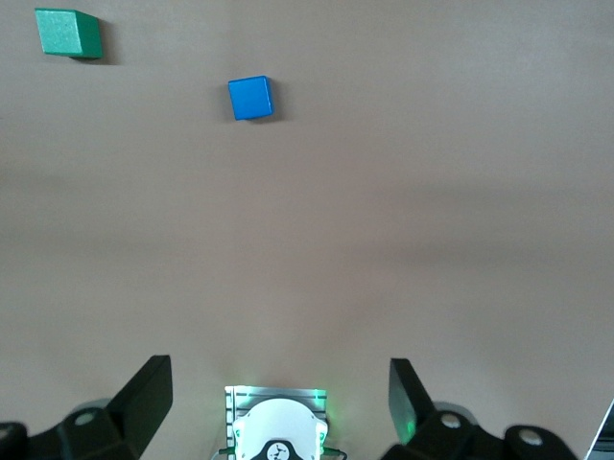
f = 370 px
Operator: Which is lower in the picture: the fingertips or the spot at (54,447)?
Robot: the spot at (54,447)
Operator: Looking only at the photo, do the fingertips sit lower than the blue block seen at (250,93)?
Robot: yes
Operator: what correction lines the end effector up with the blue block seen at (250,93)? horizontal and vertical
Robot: left 6.2 cm, then up 20.0 cm
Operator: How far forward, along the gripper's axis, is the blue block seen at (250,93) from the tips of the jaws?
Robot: 33.9 cm
